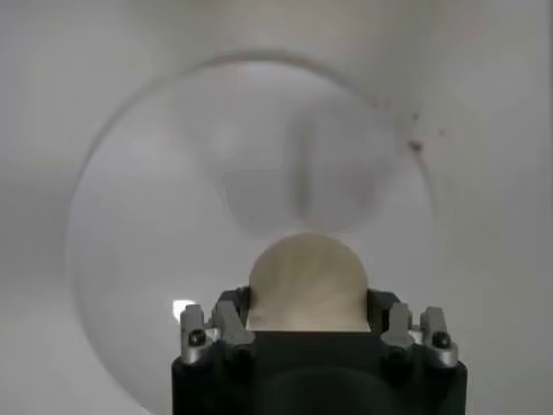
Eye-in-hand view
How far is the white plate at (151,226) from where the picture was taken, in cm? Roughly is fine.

31 centimeters

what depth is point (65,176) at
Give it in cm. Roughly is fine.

31 centimeters

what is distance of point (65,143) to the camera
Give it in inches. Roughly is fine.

12 inches

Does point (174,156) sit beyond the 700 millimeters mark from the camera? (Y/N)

N

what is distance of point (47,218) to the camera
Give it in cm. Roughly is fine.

31 centimeters

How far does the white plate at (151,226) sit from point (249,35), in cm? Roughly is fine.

18 centimeters

